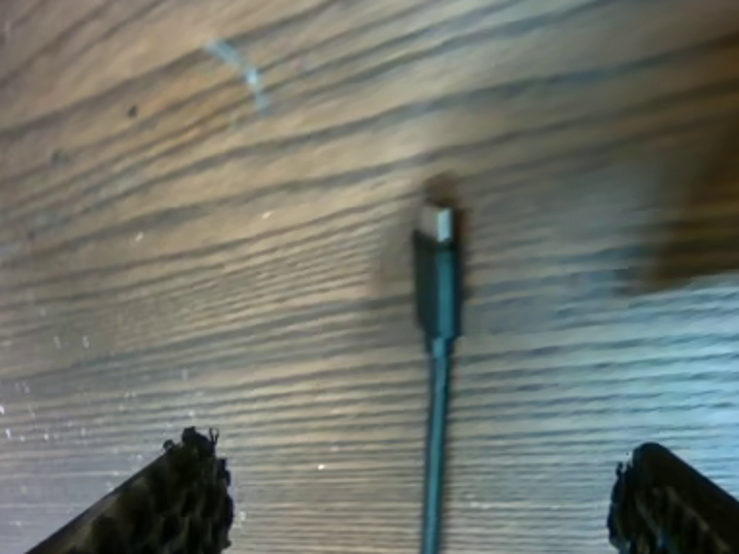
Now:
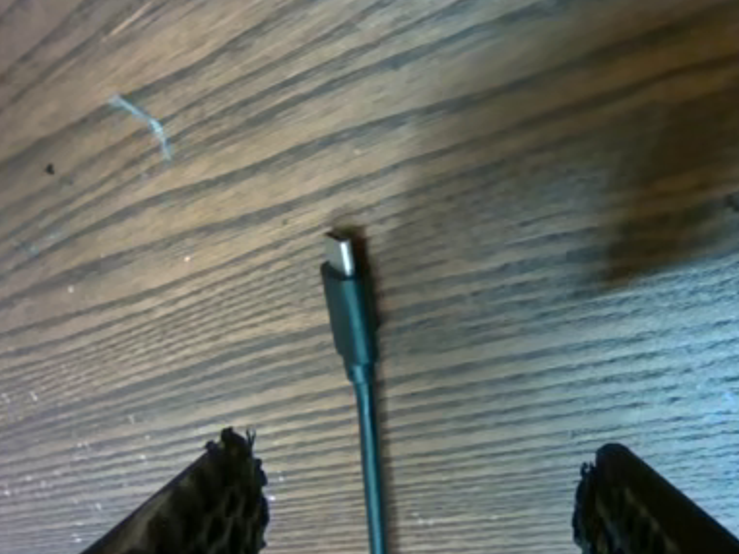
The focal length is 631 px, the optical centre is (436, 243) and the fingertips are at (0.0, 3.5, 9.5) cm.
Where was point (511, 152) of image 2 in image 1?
[631, 132]
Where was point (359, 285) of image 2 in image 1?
[453, 257]
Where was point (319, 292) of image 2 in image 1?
[403, 261]
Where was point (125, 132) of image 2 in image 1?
[217, 79]
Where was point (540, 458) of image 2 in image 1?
[615, 451]
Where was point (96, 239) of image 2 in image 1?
[171, 187]
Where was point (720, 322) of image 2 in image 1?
out of view
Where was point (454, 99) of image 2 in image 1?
[582, 71]
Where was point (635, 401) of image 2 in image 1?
[725, 402]
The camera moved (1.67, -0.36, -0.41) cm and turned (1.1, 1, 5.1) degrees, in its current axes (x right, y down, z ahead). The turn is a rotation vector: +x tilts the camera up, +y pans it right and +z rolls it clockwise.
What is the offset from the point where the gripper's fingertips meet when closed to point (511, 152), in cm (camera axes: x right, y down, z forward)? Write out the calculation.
In image 1: (631, 132)
Lens distortion: small
With the camera's turn undone = (631, 132) rotated by (-1.1, -1, -5.1) degrees = (608, 129)
Disparity in x = 608 - 511 = 97 px
Pixels from centre = 608 - 436 = 172 px
Depth = (focal length × move right - pixels from centre × move ahead) / disparity = (631 × 1.67 - 172 × (-0.41)) / 97 = (1053.77 - (-70.52)) / 97 = 1124.29 / 97 = 11.6 cm
Right of the camera = (x - centre x) × depth / focal length = (511 - 436) × 11.6 / 631 = 1.4 cm
Down from the camera = (y - centre y) × depth / focal length = (152 - 243) × 11.6 / 631 = -1.7 cm
Offset = (right, down, depth) - fingertips = (1.4, -1.7, 11.6) - (0.0, 3.5, 9.5) = (1.4, -5.2, 2.1) cm
Between the fingers? no
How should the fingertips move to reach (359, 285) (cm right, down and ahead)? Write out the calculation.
In image 1: (453, 257)
Lens distortion: small
With the camera's turn undone = (453, 257) rotated by (-1.1, -1, -5.1) degrees = (444, 268)
Disparity in x = 444 - 359 = 85 px
Pixels from centre = 444 - 436 = 8 px
Depth = (focal length × move right - pixels from centre × move ahead) / disparity = (631 × 1.67 - 8 × (-0.41)) / 85 = (1053.77 - (-3.28)) / 85 = 1057.05 / 85 = 12.4 cm
Right of the camera = (x - centre x) × depth / focal length = (359 - 436) × 12.4 / 631 = -1.5 cm
Down from the camera = (y - centre y) × depth / focal length = (285 - 243) × 12.4 / 631 = 0.8 cm
Offset = (right, down, depth) - fingertips = (-1.5, 0.8, 12.4) - (0.0, 3.5, 9.5) = (-1.5, -2.7, 2.9) cm
Between the fingers? no
